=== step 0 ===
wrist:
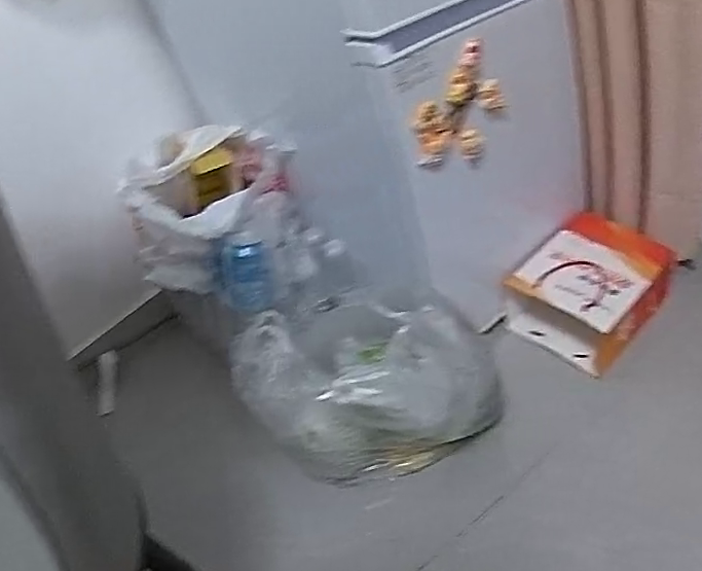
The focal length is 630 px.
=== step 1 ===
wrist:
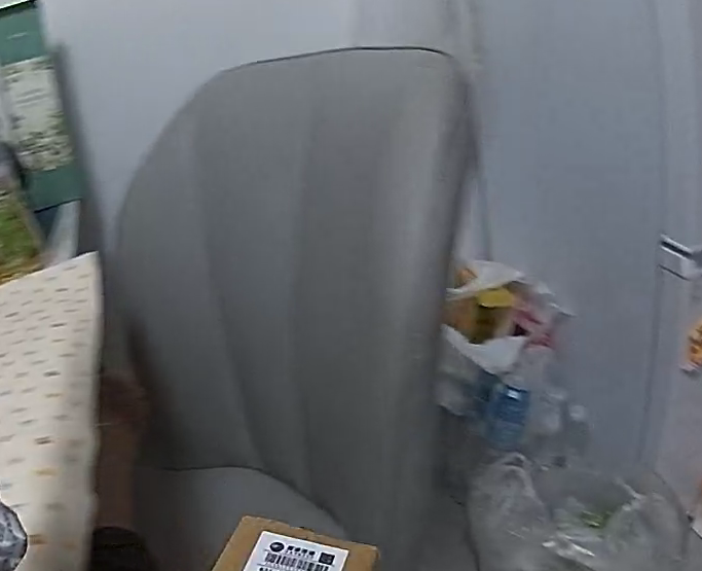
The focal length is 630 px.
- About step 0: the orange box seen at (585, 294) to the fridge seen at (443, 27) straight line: 47.8 centimetres
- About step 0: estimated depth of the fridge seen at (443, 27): 78.1 centimetres
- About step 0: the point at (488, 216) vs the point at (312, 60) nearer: the point at (312, 60)
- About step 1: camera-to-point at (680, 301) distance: 82.5 centimetres
